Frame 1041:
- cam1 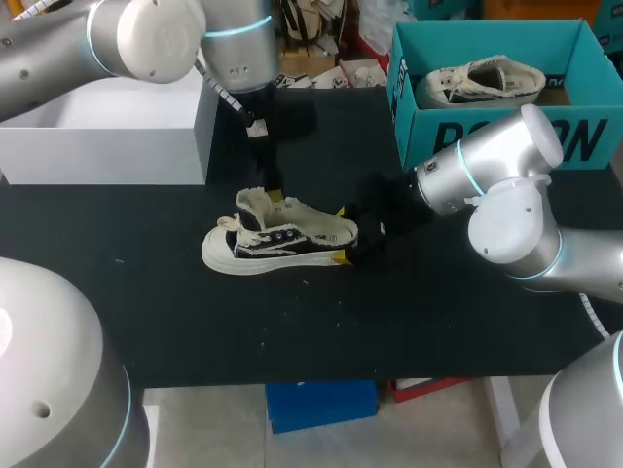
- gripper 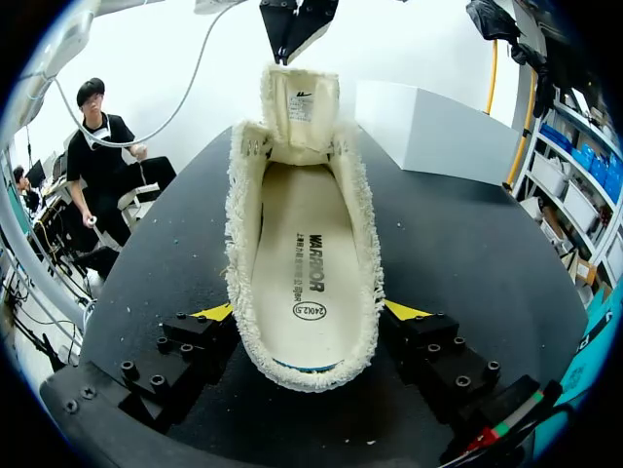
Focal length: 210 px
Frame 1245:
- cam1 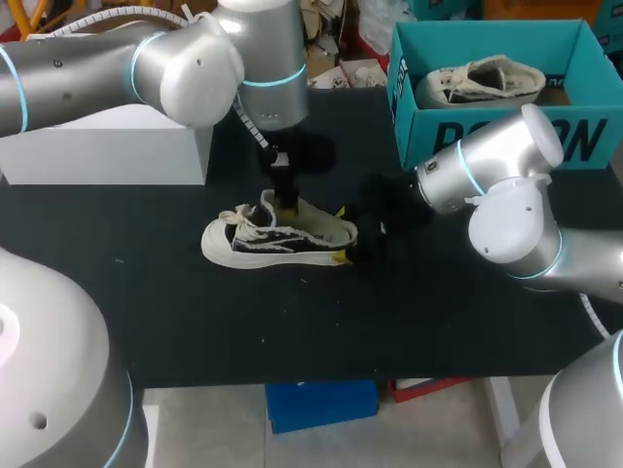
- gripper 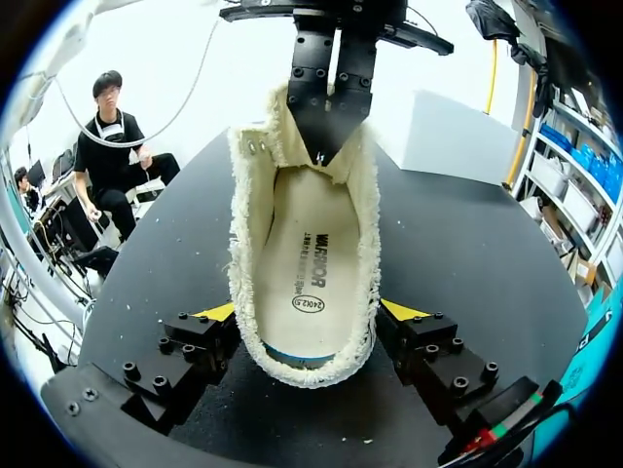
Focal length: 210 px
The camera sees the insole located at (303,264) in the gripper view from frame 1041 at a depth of 119 millimetres.
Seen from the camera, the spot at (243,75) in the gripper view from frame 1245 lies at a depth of 962 millimetres.
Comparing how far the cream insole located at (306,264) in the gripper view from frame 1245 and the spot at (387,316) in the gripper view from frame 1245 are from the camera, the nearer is the spot at (387,316) in the gripper view from frame 1245.
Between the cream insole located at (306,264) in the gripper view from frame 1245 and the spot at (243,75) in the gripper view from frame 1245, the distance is 1374 millimetres.
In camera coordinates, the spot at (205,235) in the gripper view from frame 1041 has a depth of 184 millimetres.
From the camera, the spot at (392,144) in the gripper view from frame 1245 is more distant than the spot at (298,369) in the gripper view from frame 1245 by 257 millimetres.
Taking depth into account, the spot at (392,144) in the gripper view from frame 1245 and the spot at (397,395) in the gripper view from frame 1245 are 367 millimetres apart.
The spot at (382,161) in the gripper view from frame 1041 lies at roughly 329 millimetres from the camera.
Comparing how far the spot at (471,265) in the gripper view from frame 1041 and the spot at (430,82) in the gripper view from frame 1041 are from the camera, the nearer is the spot at (471,265) in the gripper view from frame 1041.
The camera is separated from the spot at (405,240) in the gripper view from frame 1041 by 185 millimetres.
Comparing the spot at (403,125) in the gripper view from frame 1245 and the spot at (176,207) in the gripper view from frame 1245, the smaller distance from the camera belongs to the spot at (176,207) in the gripper view from frame 1245.
